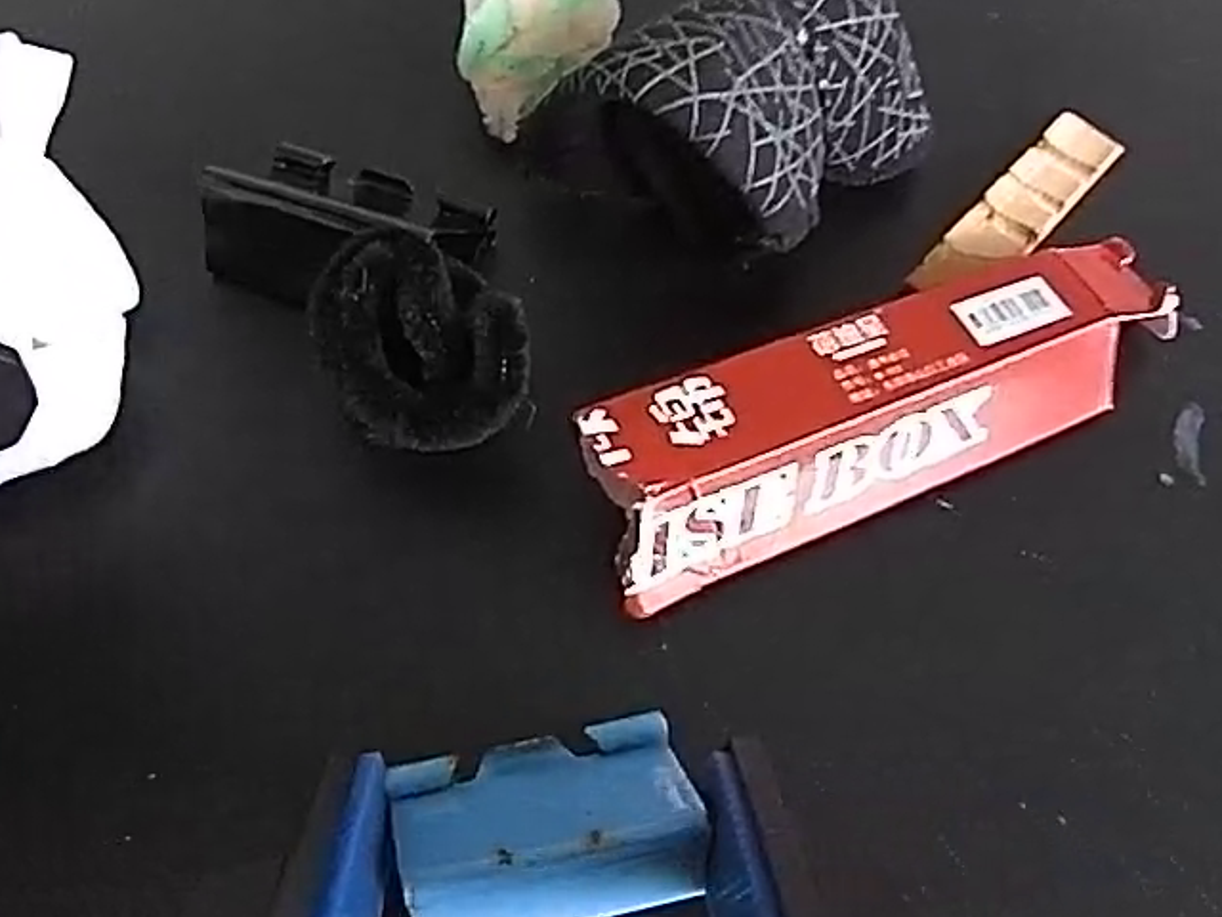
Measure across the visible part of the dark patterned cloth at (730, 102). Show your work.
True span ≈ 3.6 cm
Edges: (673, 12), (811, 230)
Apparent span = √((811 − 673)² + (230 − 12)²) = 258 px
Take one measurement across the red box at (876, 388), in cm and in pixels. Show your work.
True span ≈ 2.6 cm
Edges: (850, 314), (915, 496)
Apparent span = √((915 − 850)² + (496 − 314)²) = 193 px
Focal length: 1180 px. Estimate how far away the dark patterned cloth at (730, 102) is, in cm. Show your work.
Distance from the camera = focal length × true span / apparent span = 1180 × 3.6 / 258 = 16.5 cm
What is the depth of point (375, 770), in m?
0.116
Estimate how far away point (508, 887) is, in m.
0.110
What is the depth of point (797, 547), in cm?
15.1
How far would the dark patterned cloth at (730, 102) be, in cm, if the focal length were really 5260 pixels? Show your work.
Distance from the camera = focal length × true span / apparent span = 5260 × 3.6 / 258 = 73.4 cm
